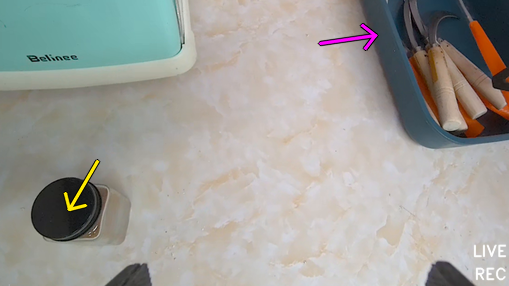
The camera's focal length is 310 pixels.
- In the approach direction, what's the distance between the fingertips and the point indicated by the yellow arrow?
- About 109 mm.
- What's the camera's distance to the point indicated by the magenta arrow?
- About 484 mm.
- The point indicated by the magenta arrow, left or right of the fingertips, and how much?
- 142 mm right.
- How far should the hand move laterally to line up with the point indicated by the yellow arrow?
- 159 mm left.
